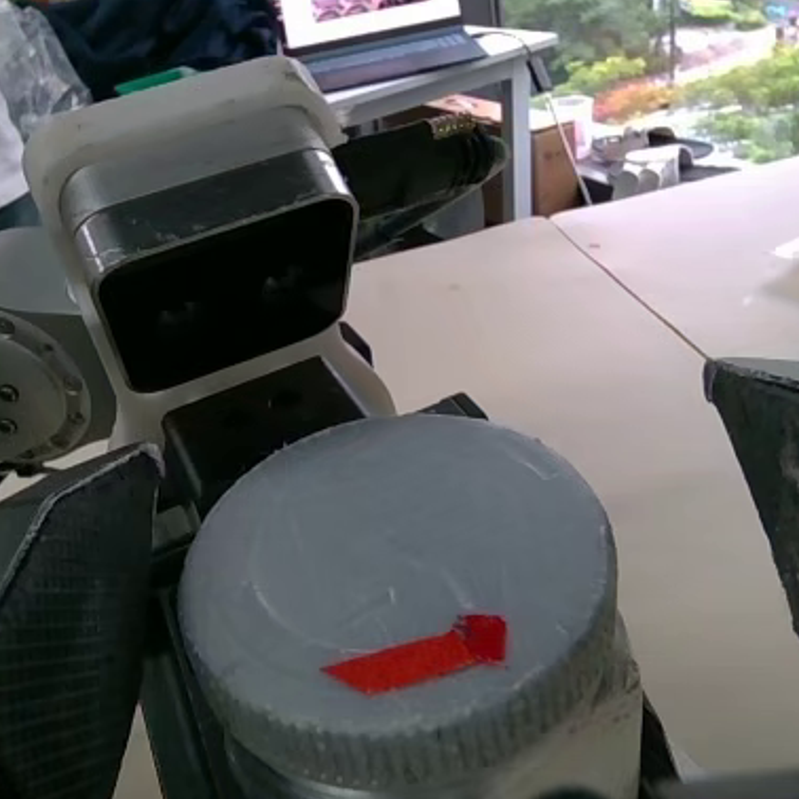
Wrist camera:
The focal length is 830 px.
A gripper closing on the ribbed lid needs an opening of about 0.05 meters.
Seen from the camera, the ribbed lid lies at a depth of 0.08 meters.
